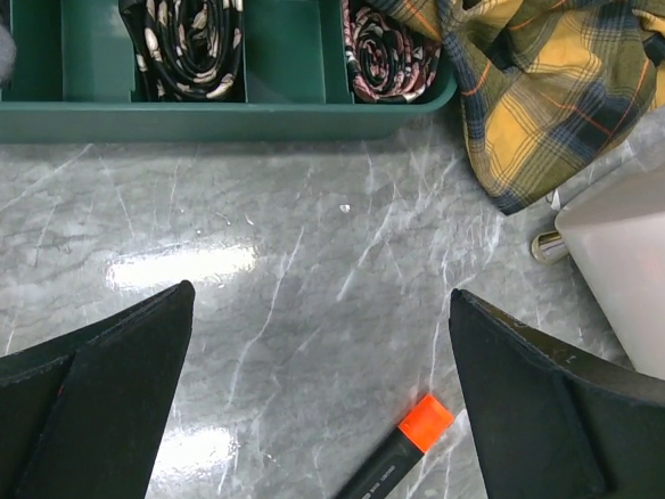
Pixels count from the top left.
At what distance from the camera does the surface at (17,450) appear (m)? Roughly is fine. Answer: 0.07
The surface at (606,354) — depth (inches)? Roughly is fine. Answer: 14
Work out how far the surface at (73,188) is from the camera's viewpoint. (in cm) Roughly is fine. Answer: 29
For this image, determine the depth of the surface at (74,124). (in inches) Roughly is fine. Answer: 10
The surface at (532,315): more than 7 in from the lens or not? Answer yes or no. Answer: yes
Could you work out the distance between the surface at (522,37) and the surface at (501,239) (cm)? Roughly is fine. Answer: 15
